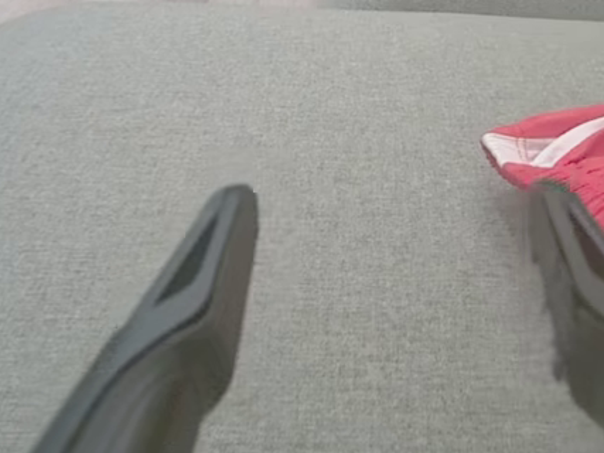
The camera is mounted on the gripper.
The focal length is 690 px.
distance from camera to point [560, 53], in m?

It's about 0.394 metres away.

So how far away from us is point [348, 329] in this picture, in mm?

Maybe 240 millimetres.

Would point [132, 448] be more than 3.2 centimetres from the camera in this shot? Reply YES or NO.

YES

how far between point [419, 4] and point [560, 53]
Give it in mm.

241 millimetres or so.

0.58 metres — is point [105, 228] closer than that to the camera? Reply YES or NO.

YES

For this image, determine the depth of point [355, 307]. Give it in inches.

Its depth is about 9.7 inches.

